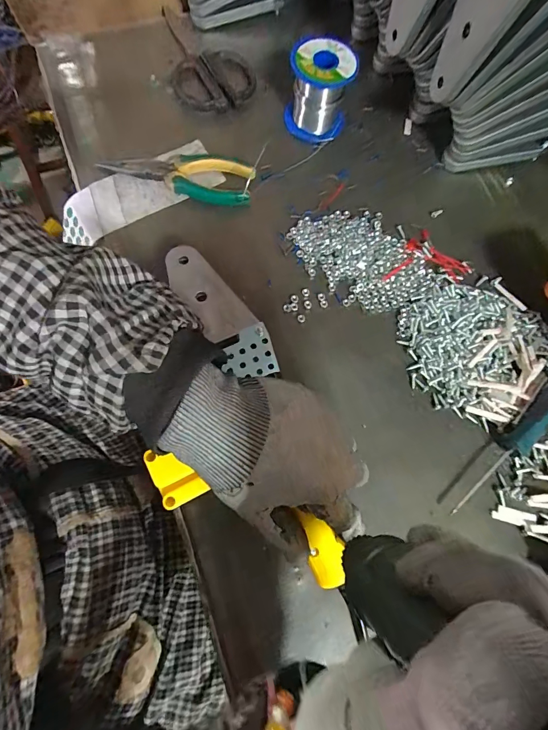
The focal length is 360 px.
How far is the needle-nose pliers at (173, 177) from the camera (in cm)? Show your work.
Edges: (96, 164), (250, 198)
True size parallel to the image plane ≈ 15.3 cm
Size in the image = √((250 − 96)² + (198 − 164)²) = 158 px
Depth = focal length × true size ÷ size in the image = 360 × 15.3 ÷ 158 = 34.9 cm
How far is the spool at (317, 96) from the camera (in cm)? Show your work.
Edges: (326, 37), (317, 143)
True size parallel to the image plane ≈ 10.6 cm
Size in the image = √((326 − 317)² + (143 − 37)²) = 106 px
Depth = focal length × true size ÷ size in the image = 360 × 10.6 ÷ 106 = 36.0 cm
